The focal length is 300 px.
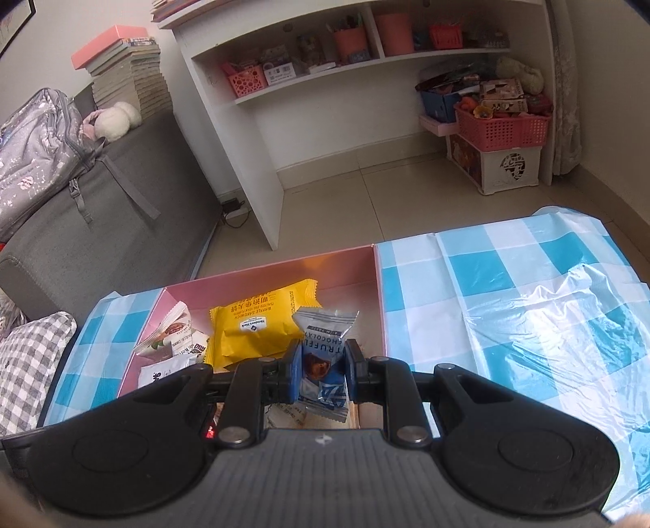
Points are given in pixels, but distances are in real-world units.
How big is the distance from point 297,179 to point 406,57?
2.208 feet

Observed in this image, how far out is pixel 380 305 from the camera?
219 mm

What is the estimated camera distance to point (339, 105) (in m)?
1.03

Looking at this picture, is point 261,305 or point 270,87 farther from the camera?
point 270,87

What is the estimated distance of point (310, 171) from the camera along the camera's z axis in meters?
1.21

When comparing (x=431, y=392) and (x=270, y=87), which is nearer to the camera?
(x=431, y=392)

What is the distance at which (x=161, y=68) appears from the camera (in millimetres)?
806

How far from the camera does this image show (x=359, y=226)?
93.3 cm

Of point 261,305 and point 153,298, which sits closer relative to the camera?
point 261,305

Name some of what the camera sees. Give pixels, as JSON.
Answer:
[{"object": "clear plastic sheet", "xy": [540, 321]}]

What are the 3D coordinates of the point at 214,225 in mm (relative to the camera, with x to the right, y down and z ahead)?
(-413, -196, 1108)

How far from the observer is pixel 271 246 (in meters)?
0.96

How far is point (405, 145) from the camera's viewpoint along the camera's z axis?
1.14 m

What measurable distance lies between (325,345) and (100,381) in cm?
37.0

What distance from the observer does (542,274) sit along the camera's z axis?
0.802 ft

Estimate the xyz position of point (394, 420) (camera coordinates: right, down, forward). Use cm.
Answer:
(1.6, 3.3, 6.2)

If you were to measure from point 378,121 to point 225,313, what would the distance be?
108.8 centimetres

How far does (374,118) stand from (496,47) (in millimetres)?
571
